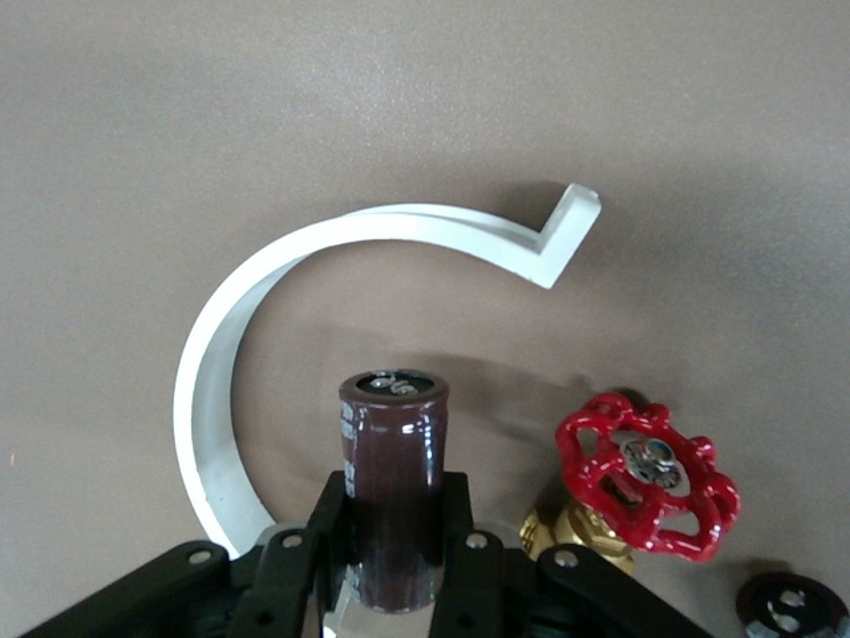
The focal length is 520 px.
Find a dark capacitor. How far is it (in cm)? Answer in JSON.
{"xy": [392, 485], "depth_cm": 13.2}
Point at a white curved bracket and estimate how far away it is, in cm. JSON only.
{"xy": [211, 359], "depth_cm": 17.5}
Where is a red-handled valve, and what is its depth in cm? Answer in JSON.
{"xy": [647, 471], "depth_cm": 14.0}
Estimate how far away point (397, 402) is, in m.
0.130
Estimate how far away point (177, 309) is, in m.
0.189
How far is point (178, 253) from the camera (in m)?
0.183
